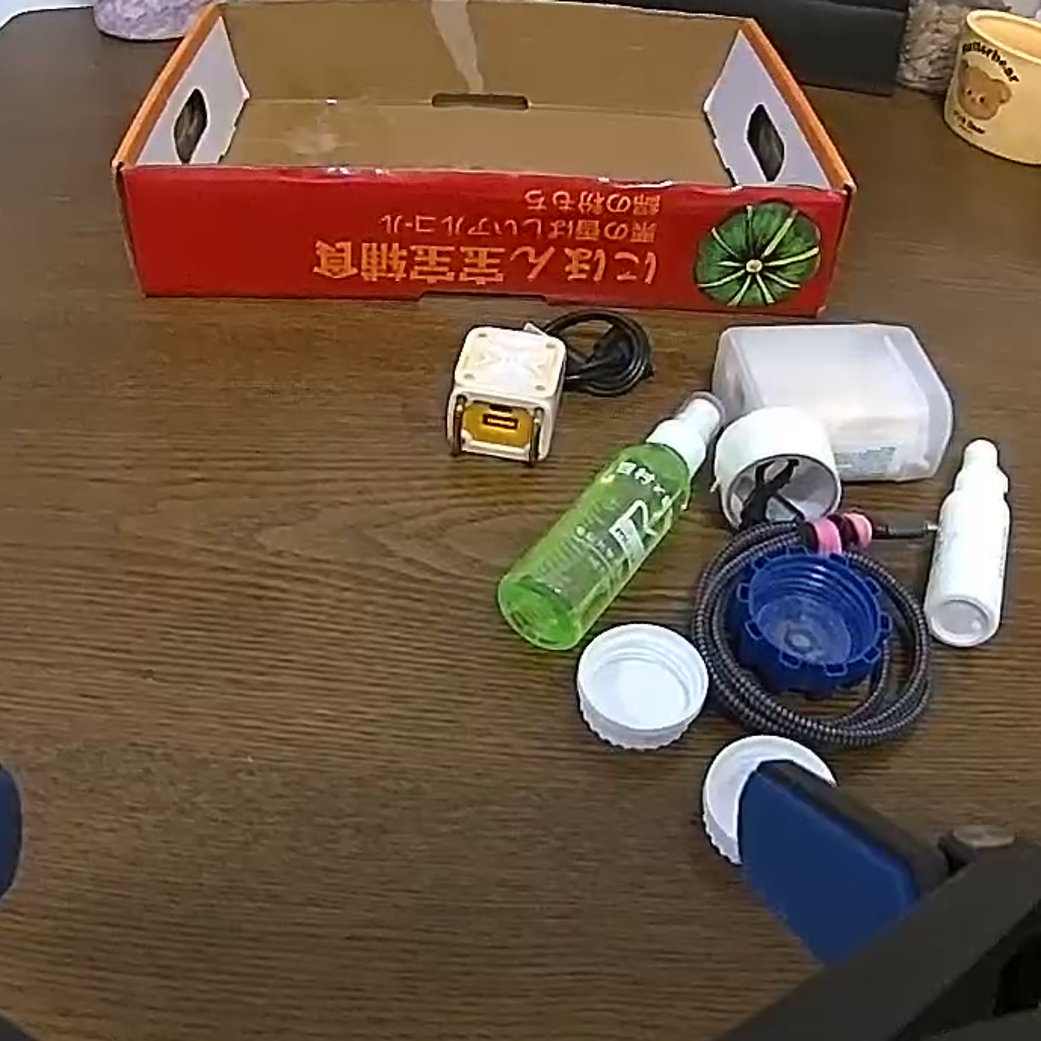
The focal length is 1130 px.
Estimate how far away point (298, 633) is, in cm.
37.9
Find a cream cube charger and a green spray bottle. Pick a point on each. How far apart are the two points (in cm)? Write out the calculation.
Cream cube charger: at (508, 393), depth ≈ 41.7 cm
Green spray bottle: at (594, 532), depth ≈ 36.7 cm
Gap across the image ≈ 5.5 cm
Depth gap = 41.7 - 36.7 = 5.0 cm
Total distance = sqrt(gap across the image^2 + depth gap^2) = sqrt(5.5^2 + 5.0^2) = 7.4 cm
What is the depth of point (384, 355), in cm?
48.9
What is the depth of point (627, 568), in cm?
36.9
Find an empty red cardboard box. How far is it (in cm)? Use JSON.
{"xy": [488, 250], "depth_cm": 49.2}
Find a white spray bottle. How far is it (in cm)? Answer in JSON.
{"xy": [969, 544], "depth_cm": 36.7}
